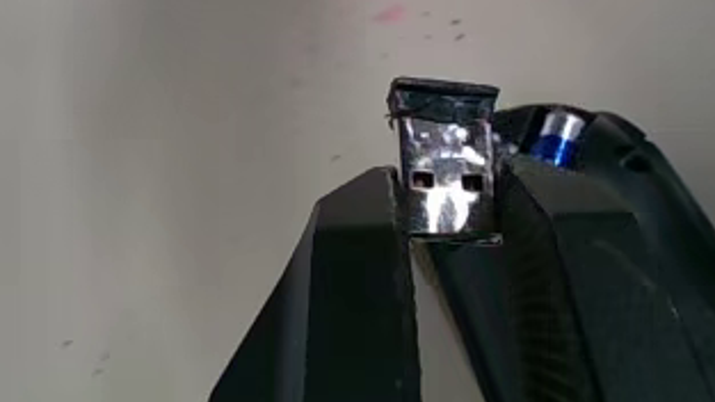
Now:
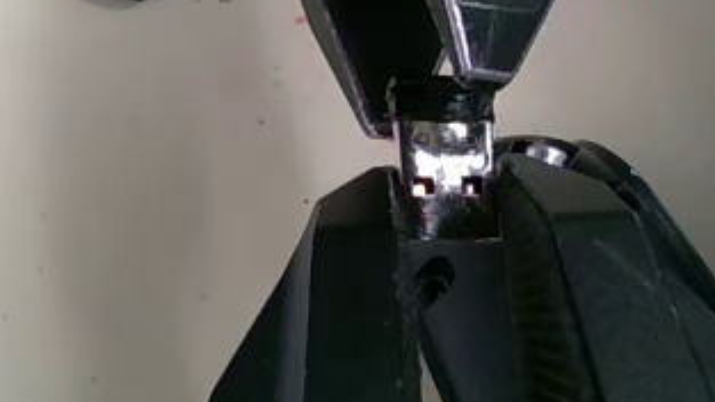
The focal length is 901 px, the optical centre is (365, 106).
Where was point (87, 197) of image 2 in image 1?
[124, 148]
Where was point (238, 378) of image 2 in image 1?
on the gripper
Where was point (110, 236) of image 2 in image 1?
[145, 184]
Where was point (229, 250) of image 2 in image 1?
[260, 201]
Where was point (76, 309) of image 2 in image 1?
[111, 250]
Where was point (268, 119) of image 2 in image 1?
[299, 82]
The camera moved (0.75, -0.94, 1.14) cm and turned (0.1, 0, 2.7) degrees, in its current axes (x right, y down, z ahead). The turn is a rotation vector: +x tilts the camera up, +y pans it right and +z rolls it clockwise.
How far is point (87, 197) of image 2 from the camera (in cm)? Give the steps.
Match in image 1: (124, 148)
Lens distortion: small
With the camera's turn undone = (124, 148) rotated by (-0.1, 0, -2.7) degrees = (126, 161)
Disparity in x = 126 - 87 = 39 px
Pixels from centre = 126 - 365 = -239 px
Depth = (focal length * move right - pixels from centre * move ahead) / disparity = (901 * 0.75 - (-239) * 1.14) / 39 = (675.75 - (-272.46)) / 39 = 948.21 / 39 = 24.3 cm
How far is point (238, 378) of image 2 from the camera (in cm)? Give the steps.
Match in image 1: it moves with the camera, so can't triangulate
Depth ~ 7.0 cm
